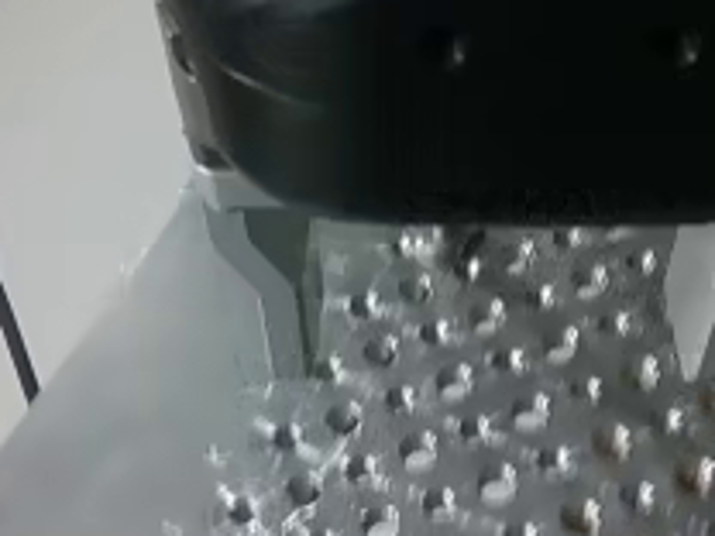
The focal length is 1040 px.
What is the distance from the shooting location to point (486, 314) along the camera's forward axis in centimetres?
26.3

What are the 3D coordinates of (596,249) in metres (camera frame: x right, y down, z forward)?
(0.062, -0.005, 0.269)

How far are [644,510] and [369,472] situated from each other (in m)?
0.06

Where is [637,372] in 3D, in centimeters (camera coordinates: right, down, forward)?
(6.8, 2.5, 24.8)

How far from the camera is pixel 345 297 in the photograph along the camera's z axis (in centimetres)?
27.1

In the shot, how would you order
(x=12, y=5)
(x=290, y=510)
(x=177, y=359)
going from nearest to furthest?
(x=290, y=510), (x=177, y=359), (x=12, y=5)

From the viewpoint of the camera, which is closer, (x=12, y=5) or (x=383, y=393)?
(x=383, y=393)

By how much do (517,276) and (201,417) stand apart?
0.286 feet

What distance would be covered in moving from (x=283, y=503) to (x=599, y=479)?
0.240 feet

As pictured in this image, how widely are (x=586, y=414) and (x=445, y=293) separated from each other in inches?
1.91

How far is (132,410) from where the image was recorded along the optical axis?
10.19 inches

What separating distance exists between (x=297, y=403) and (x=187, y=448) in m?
0.03

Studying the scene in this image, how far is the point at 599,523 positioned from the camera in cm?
23.0

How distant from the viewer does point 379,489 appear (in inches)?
9.46

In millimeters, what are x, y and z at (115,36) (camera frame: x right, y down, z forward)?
(-79, -76, 350)

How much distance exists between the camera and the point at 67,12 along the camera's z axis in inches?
14.11

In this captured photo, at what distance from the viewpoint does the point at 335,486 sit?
24.2 cm

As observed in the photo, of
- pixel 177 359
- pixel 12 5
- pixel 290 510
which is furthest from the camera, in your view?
pixel 12 5

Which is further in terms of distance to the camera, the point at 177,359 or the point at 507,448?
the point at 177,359

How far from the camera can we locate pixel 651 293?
25.9 cm

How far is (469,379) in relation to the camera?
0.25 m

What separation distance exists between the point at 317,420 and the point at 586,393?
65 millimetres
